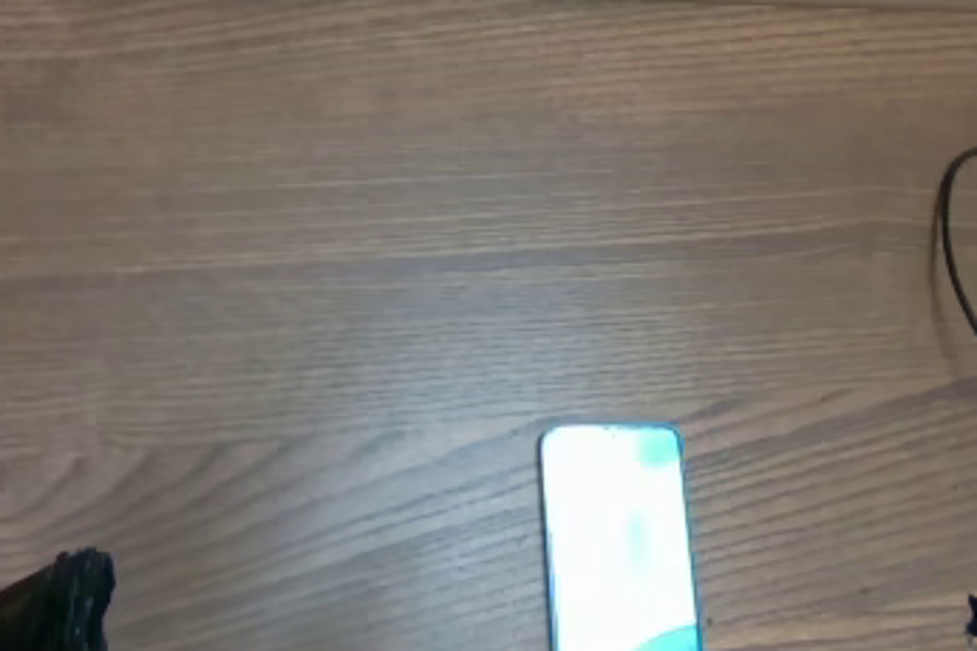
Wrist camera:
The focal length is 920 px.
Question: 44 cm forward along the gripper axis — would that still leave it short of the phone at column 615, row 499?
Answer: no

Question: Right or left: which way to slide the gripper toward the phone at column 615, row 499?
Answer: right

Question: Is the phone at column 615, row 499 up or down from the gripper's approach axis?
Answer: down

